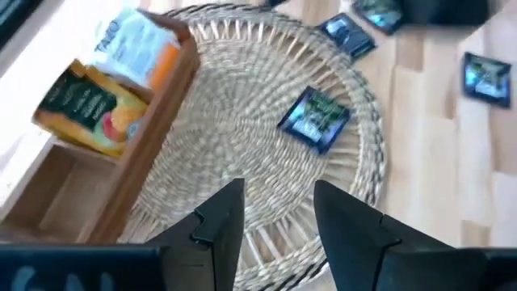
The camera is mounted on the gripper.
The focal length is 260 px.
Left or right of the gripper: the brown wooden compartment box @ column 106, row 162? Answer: left
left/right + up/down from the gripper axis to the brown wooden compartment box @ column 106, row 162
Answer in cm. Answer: 15.0 left, then 3.6 down
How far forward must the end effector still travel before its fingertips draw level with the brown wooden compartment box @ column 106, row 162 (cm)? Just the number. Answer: 12.0
